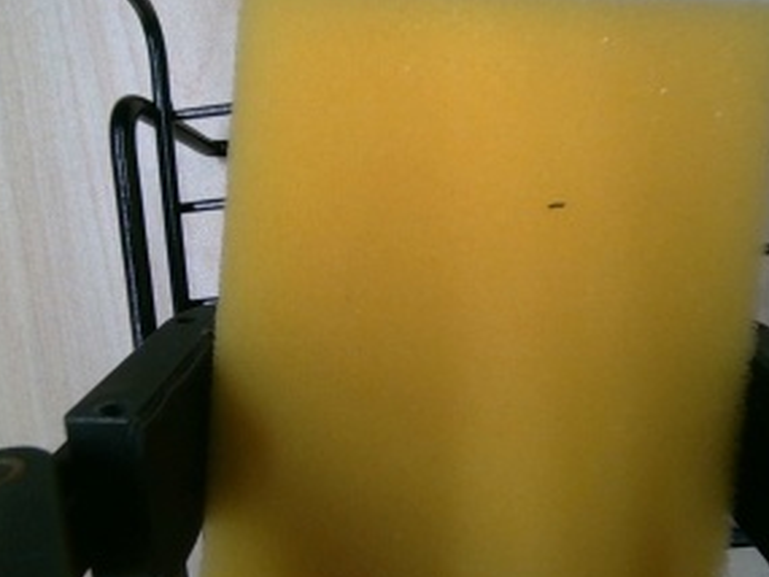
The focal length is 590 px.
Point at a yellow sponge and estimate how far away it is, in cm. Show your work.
Location: (500, 165)
Edge pixels: (223, 291), (748, 326)
Apparent span = sqrt((748 - 223)**2 + (326 - 291)**2) = 526 px
Actual span ~ 6.0 cm
Depth = focal length * actual span / apparent span = 590 * 6.0 / 526 = 6.7 cm
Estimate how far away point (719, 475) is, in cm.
6.7
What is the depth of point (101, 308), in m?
0.148
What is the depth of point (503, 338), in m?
0.063
